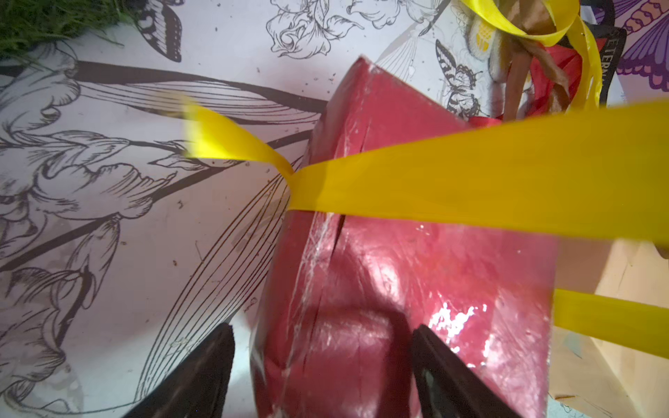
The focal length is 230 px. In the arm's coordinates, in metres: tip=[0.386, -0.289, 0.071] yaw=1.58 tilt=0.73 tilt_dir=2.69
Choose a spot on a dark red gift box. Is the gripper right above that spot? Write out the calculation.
Dark red gift box: pixel (366, 277)
Where the gripper would land: (323, 337)
Offset right in the image ≈ 0.009 m
Offset up in the image ≈ 0.023 m
Image right, in the arm's axes = (cos(yaw), sin(yaw)) = (cos(1.58), sin(1.58)) = (-0.009, 1.000)
Image up, in the arm's axes = (-sin(yaw), cos(yaw)) = (-1.000, -0.009)
Move = offset right * image right + offset up * image up = 0.009 * (-0.009, 1.000) + 0.023 * (-1.000, -0.009) = (-0.023, 0.009) m
Goal = tip + move = (0.386, -0.289) + (-0.023, 0.009) = (0.363, -0.280) m
Distance to move = sqrt((-0.023)^2 + 0.009^2) = 0.025 m
Lined up (within 0.02 m)? 0.025 >= 0.02, so no
